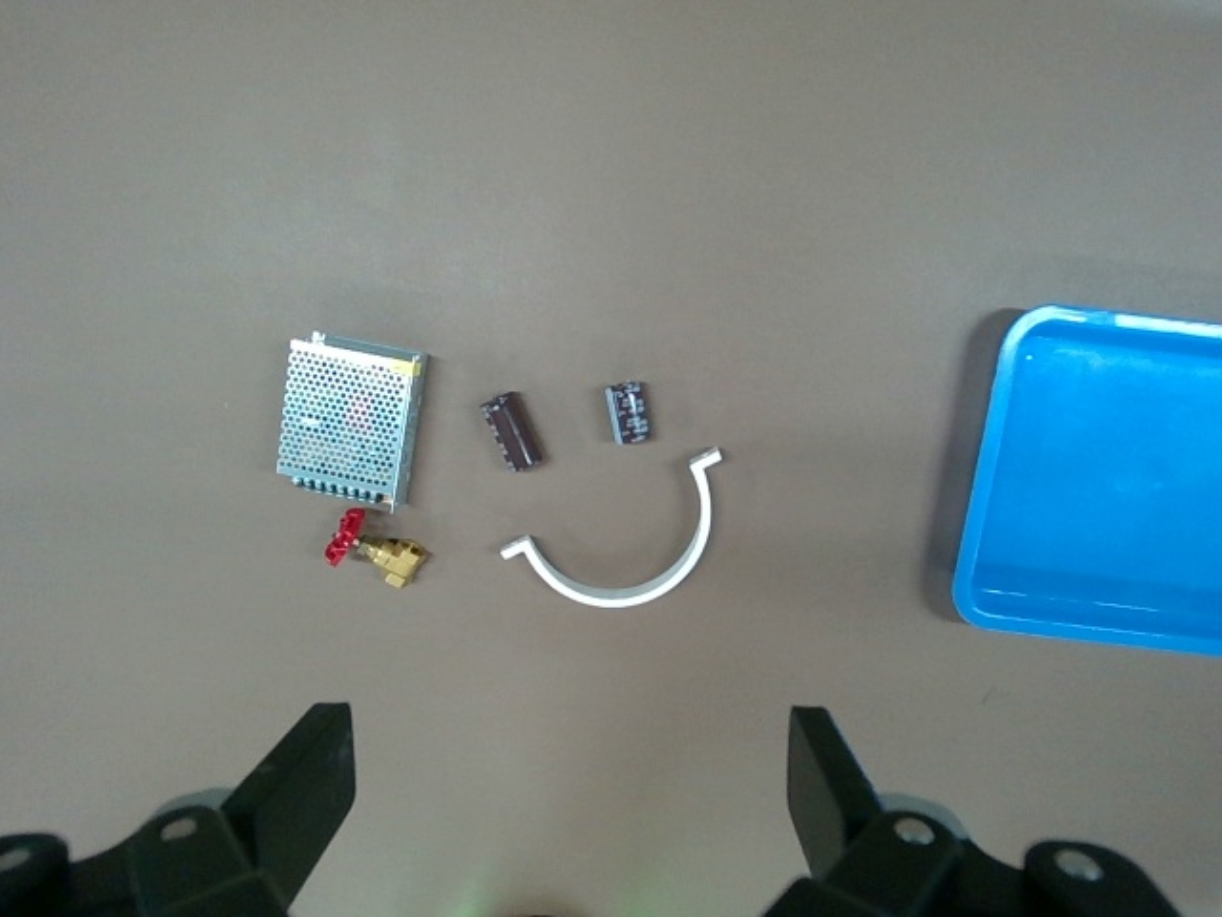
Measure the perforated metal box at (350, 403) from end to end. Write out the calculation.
True span ≈ 12.5 cm
Endpoints: (337, 495), (360, 342)
Span in the image = √((360 − 337)² + (495 − 342)²) = 155 px
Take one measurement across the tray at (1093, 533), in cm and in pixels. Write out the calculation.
True span ≈ 26.0 cm
Endpoints: (1085, 638), (1121, 313)
Span in the image = √((1121 − 1085)² + (638 − 313)²) = 327 px
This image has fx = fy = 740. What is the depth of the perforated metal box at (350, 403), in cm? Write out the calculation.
Distance from the camera = focal length × true span ÷ span in the image = 740 × 12.5 ÷ 155 = 59.7 cm
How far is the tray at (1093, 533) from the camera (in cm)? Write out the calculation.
Distance from the camera = focal length × true span ÷ span in the image = 740 × 26.0 ÷ 327 = 58.8 cm
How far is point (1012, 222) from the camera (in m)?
0.578
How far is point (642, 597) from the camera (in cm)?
62.0
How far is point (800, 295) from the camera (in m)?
0.593
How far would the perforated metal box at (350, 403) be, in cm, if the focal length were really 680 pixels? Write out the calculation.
Distance from the camera = focal length × true span ÷ span in the image = 680 × 12.5 ÷ 155 = 54.8 cm
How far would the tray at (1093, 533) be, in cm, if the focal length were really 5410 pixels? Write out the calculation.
Distance from the camera = focal length × true span ÷ span in the image = 5410 × 26.0 ÷ 327 = 430.2 cm
